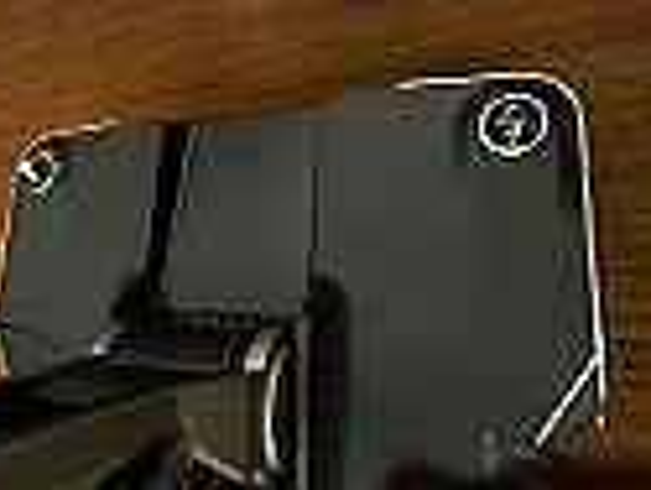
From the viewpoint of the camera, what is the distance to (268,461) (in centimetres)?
35.3

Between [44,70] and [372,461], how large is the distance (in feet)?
2.76

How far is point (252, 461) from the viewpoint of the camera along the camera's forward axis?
1.140 ft

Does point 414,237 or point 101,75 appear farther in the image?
point 101,75

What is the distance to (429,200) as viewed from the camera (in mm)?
434

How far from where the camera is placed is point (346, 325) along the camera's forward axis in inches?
16.73

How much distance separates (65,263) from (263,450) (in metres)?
0.35

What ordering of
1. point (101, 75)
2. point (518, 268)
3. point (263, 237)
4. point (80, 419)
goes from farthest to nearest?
point (101, 75) > point (263, 237) > point (518, 268) > point (80, 419)

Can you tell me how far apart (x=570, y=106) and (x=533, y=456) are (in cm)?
37.3

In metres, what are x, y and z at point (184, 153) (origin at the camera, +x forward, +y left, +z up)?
(0.565, 0.173, 0.112)

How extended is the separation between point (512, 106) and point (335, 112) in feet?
0.53

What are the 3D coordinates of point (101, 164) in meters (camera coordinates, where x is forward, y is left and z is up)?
(0.550, 0.273, 0.099)

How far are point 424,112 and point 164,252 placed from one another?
0.32 meters

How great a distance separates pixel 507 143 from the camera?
41.8 cm

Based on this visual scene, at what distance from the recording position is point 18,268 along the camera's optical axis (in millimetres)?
562

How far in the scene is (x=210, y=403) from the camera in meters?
0.31

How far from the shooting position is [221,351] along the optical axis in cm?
36.5

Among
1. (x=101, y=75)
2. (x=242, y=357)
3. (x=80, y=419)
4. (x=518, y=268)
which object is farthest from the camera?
(x=101, y=75)

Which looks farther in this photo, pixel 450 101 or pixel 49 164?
pixel 49 164

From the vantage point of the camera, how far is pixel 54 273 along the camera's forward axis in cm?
54.3

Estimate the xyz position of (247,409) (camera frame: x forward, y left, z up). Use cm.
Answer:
(34.1, 5.8, -12.1)

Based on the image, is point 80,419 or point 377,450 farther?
point 377,450

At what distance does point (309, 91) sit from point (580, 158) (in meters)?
0.32
